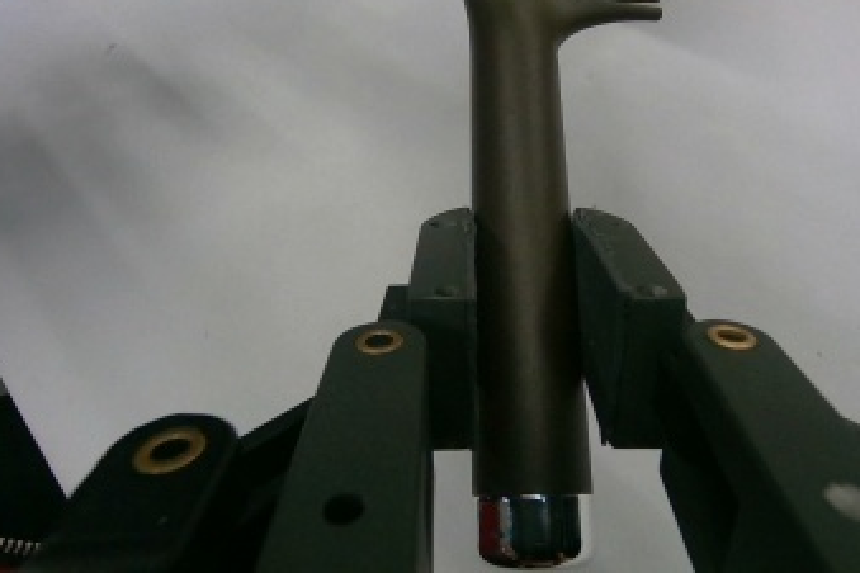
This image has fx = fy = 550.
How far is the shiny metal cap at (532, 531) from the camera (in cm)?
8.1
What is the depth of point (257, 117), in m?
0.26
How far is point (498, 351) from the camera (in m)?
0.09
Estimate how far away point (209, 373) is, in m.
0.20
